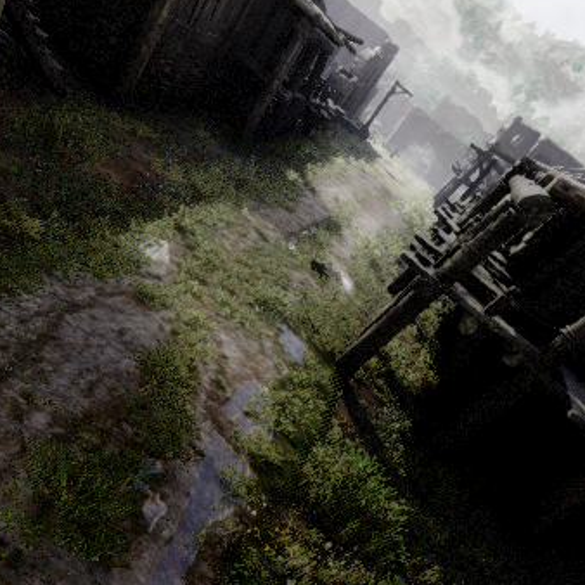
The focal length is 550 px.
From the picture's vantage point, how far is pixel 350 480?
790 centimetres

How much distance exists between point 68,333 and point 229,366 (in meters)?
2.50

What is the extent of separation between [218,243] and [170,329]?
4031 millimetres

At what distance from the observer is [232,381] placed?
27.2 ft

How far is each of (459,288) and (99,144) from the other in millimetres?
8526

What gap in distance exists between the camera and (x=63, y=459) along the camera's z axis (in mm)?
5079

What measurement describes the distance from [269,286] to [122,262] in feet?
12.3

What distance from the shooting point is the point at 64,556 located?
4706mm

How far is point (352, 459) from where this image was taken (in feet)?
27.5

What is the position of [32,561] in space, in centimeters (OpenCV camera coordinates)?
(-211, 219, 452)

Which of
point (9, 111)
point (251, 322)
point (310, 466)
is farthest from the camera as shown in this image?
point (9, 111)

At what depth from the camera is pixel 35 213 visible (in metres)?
8.90

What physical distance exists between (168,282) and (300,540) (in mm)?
4809

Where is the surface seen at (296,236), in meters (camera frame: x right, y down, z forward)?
(0.15, -1.57, 15.77)

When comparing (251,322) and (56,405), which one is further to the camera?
(251,322)

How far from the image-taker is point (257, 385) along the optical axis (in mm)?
8604

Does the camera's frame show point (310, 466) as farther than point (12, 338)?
Yes

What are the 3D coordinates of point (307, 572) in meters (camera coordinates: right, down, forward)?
(0.18, 3.20, 6.22)

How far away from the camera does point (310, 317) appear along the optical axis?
38.6 ft

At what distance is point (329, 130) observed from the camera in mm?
35060

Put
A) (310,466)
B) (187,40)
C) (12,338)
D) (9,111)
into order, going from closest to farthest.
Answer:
(12,338) < (310,466) < (9,111) < (187,40)

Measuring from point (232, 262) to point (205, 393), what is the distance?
15.3ft

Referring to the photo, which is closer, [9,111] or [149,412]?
[149,412]
